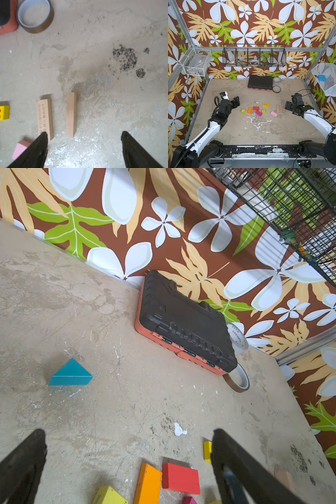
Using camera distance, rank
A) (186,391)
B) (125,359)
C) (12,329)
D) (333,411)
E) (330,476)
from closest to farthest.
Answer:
(12,329), (125,359), (186,391), (330,476), (333,411)

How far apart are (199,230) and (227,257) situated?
107mm

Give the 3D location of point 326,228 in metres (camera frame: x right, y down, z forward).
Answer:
(0.339, -0.223, 0.497)

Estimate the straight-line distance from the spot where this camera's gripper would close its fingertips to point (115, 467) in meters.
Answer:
0.204

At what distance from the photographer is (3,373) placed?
0.212 meters

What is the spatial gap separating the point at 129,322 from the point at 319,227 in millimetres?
464

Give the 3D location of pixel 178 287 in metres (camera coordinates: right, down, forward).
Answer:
(0.025, -0.134, 0.578)

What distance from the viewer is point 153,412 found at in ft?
1.104

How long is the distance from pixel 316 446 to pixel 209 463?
456mm

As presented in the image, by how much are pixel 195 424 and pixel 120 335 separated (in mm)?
222

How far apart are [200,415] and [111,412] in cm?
19.8

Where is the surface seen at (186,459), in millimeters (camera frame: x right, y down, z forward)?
(27, 194, 333)

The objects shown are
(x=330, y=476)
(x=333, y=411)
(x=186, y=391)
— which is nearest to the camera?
(x=186, y=391)

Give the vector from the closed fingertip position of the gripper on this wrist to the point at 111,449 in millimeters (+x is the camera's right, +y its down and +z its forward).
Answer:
(-61, 101, 166)

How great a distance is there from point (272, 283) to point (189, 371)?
1.186 feet

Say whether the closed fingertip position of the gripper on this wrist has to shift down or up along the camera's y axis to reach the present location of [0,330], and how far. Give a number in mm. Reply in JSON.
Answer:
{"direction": "up", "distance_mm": 58}

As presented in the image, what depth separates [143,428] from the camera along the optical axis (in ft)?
1.015

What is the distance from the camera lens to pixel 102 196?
0.378 metres

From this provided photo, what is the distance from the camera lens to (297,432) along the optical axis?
62.8 centimetres

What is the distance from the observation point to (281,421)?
0.603 m

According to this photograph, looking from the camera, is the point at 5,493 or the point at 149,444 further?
the point at 149,444

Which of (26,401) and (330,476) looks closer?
(26,401)

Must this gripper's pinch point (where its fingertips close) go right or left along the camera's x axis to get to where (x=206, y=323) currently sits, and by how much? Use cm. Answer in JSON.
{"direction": "right", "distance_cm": 11.4}

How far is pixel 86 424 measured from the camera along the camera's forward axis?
0.828 ft

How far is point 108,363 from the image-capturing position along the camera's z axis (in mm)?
329

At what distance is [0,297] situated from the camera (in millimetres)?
256

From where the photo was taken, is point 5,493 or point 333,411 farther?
point 333,411
